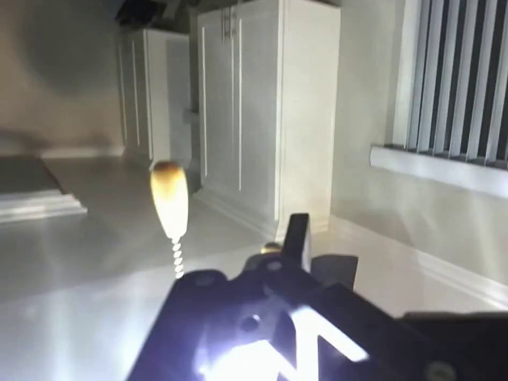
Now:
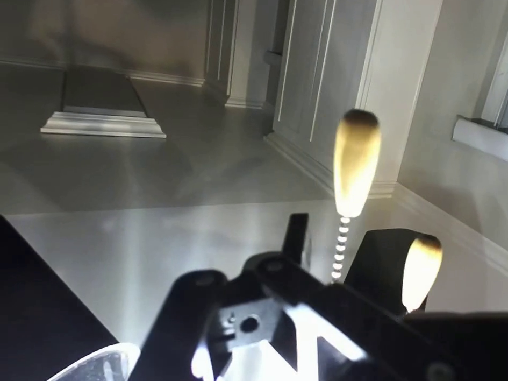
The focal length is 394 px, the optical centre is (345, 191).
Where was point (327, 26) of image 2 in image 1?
[238, 81]
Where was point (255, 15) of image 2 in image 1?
[167, 79]
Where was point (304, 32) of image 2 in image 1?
[217, 88]
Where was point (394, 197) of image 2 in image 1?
[330, 228]
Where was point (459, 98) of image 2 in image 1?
[370, 129]
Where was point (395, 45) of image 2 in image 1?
[303, 90]
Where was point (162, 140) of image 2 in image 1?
[83, 215]
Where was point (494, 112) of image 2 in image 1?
[402, 136]
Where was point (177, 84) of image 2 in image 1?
[95, 156]
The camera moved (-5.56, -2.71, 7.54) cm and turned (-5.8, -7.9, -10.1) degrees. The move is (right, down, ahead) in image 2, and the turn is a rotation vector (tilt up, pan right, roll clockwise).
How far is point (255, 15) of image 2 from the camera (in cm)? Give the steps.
Same point in image 1: (167, 79)
Lens distortion: small
With the camera's turn undone = (167, 79) rotated by (5.8, 7.9, 10.1) degrees = (249, 16)
Parallax in x = 249 − 255 = -6 px, too small to triangulate
Estimated depth ≈ 298.0 cm
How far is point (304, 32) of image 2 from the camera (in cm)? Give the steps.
Same point in image 1: (217, 88)
Lens distortion: small
With the camera's turn undone = (217, 88) rotated by (5.8, 7.9, 10.1) degrees = (295, 32)
Parallax in x = 295 − 304 = -9 px, too small to triangulate
Estimated depth ≈ 211.9 cm
